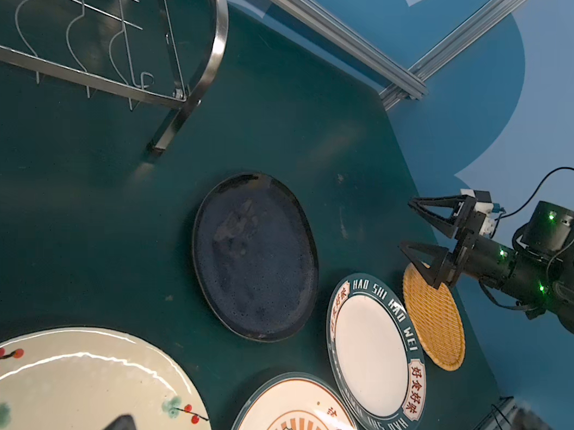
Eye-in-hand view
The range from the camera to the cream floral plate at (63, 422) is 25.1 centimeters.
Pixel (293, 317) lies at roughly 40.2 centimeters from the camera.
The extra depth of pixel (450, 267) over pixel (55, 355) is 22.1 centimeters.
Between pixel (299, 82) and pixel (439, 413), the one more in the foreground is pixel (439, 413).
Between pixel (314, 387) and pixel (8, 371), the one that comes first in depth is pixel (8, 371).
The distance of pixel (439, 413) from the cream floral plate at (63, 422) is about 49.4 centimeters.
